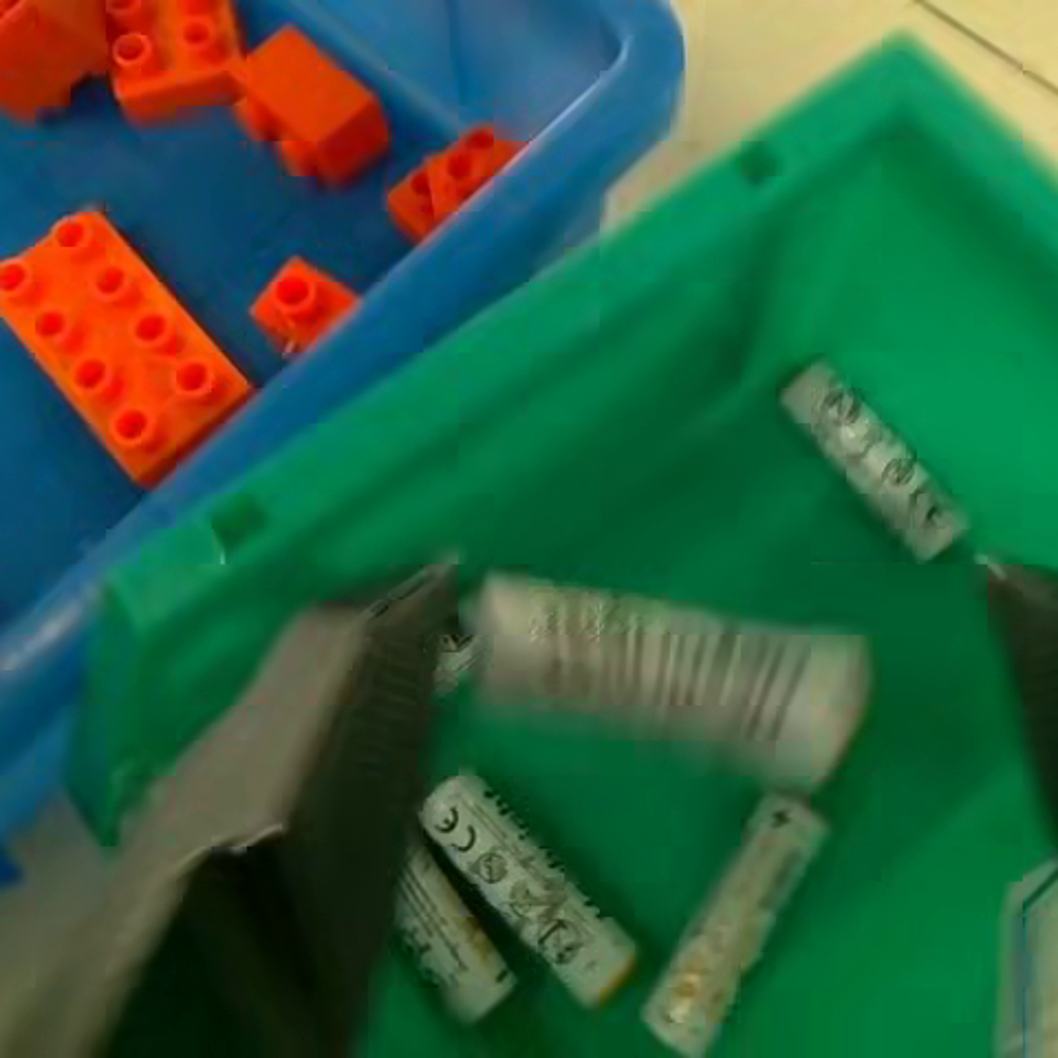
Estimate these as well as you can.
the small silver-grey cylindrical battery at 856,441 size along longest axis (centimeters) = 5.0
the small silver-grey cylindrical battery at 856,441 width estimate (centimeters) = 1.4
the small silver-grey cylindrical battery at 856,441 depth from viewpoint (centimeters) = 19.5
